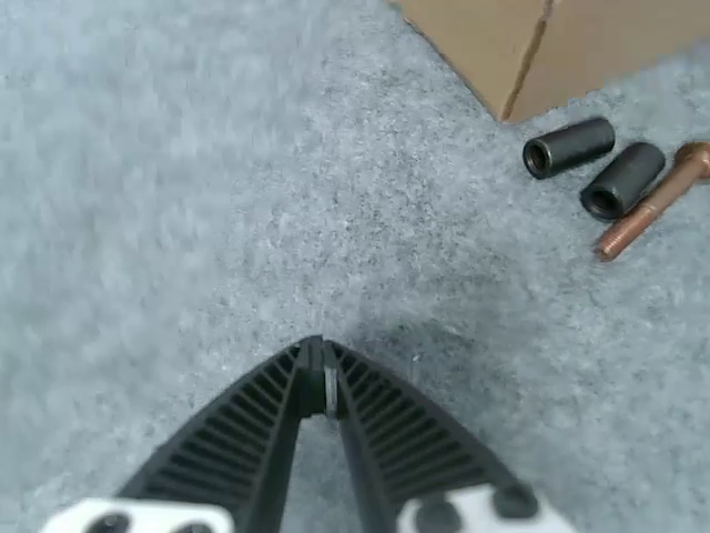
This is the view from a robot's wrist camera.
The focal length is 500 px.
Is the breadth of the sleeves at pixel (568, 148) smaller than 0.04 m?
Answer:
Yes.
